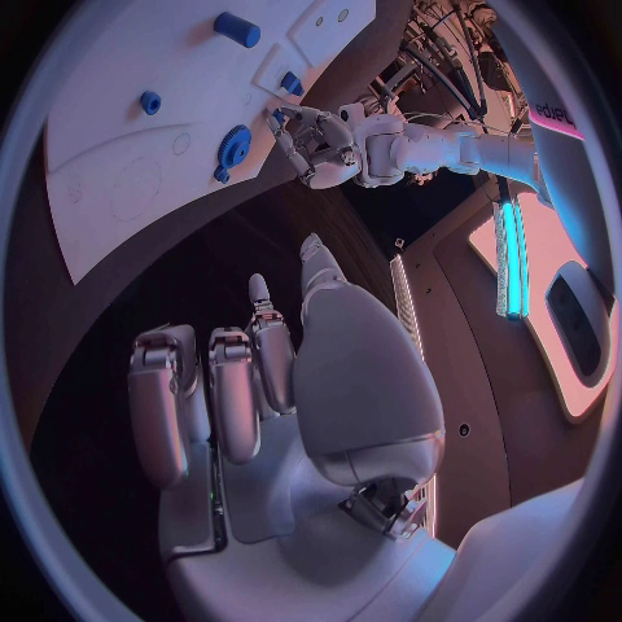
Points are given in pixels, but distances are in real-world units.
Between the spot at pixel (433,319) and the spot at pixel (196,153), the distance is 2.46m.
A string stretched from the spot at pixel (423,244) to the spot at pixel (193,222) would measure 3.27m.
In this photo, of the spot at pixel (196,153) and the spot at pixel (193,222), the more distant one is the spot at pixel (193,222).
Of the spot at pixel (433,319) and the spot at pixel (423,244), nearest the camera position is the spot at pixel (433,319).
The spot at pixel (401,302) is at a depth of 2.53m.
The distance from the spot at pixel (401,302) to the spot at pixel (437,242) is 1.01m.
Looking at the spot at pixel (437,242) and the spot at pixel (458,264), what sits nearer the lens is the spot at pixel (458,264).
